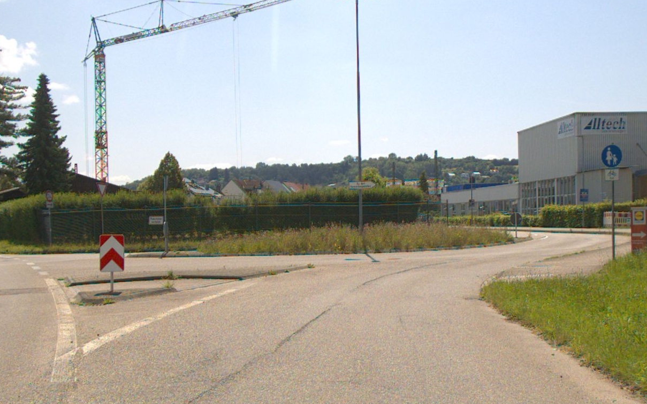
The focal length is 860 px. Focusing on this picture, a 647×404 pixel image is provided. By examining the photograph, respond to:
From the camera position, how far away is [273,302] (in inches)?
682

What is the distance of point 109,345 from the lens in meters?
11.1

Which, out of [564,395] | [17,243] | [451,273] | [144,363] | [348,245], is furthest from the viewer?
[17,243]

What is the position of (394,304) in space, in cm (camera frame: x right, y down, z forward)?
(138, 190, 1675)

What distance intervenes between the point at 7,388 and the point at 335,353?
12.4 ft

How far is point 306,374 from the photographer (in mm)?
8878

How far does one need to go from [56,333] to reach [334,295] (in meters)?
7.53

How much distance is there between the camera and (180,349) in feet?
35.3

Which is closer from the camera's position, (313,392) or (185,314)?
(313,392)

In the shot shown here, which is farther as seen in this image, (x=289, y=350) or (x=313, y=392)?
(x=289, y=350)

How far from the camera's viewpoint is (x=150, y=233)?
45282 mm

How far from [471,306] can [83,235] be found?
34994 mm

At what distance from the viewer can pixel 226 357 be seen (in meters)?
10.1

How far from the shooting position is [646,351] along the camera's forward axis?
351 inches

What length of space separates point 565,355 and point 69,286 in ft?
50.5

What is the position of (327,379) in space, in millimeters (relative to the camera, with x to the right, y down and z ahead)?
(39, 1714, 8732)

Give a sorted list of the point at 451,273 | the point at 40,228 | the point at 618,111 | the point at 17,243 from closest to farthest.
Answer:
the point at 451,273
the point at 40,228
the point at 17,243
the point at 618,111

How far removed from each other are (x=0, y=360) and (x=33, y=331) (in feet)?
8.90

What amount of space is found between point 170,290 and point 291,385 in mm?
11850

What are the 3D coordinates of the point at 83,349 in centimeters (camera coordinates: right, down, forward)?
(-294, 172, 1063)

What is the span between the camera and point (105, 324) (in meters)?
13.7

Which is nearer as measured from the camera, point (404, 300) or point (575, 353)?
point (575, 353)

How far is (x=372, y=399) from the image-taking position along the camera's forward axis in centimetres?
749
